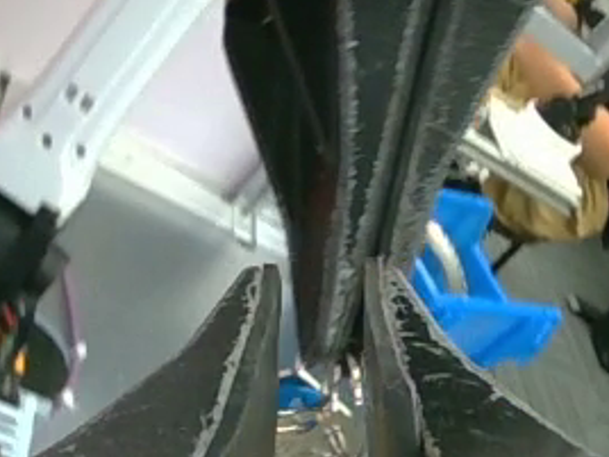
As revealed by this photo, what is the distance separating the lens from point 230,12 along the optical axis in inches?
8.15

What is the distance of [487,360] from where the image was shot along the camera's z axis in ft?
3.264

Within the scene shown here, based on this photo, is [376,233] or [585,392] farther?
[585,392]

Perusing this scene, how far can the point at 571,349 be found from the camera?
3227 mm

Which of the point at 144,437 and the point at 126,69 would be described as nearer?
the point at 144,437

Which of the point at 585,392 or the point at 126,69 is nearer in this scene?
the point at 126,69

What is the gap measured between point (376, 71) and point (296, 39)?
30 mm

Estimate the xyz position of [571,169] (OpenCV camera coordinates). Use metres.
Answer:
(0.432, -0.097, 1.575)

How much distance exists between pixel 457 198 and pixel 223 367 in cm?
91.2

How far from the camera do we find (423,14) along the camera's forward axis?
0.163m

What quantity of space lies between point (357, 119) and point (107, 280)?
0.633 metres

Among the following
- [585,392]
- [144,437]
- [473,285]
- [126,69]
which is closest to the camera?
[144,437]

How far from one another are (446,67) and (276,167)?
0.050 meters

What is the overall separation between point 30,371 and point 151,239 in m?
0.206

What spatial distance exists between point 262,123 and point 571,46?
2.623 ft

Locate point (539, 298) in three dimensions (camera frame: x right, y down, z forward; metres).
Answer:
(0.802, 0.235, 3.349)

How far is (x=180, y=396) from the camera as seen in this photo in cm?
9.4

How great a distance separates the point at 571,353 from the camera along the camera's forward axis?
3.209 m

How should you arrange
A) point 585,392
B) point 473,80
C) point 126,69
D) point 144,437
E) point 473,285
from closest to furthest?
point 144,437
point 473,80
point 126,69
point 473,285
point 585,392

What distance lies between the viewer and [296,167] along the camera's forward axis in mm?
201

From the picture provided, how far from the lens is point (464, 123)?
171mm

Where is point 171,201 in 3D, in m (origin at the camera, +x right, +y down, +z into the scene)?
(-0.120, -0.026, 0.900)

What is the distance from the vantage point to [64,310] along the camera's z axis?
721 millimetres
